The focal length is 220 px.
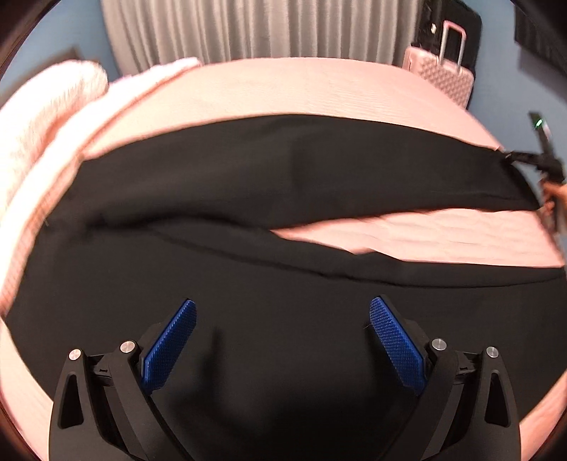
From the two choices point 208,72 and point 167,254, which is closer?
point 167,254

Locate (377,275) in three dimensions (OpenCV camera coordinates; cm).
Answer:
(6.8, 2.6, 15.1)

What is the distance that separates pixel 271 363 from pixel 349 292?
0.233ft

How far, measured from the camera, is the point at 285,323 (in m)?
0.14

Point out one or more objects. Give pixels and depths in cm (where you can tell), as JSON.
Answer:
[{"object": "black pants", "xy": [248, 270], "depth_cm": 15.7}, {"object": "pale blanket", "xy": [46, 117]}, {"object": "pink quilted bedspread", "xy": [301, 89], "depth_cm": 36.9}]

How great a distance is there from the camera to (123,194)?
7.59 inches

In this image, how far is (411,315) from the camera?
134 millimetres

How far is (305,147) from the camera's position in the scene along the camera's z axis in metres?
0.24

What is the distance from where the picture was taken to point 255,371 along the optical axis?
119mm

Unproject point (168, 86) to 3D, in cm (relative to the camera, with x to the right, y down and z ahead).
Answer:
(-38.9, -51.3, 52.0)

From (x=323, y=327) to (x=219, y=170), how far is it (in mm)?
177

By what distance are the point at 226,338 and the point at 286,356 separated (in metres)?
0.04

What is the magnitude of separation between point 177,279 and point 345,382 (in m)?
0.14

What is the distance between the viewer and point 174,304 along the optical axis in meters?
0.14

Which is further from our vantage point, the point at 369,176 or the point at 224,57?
the point at 224,57

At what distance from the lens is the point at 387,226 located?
0.596ft

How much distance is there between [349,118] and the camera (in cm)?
28.9

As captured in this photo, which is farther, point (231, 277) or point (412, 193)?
point (412, 193)
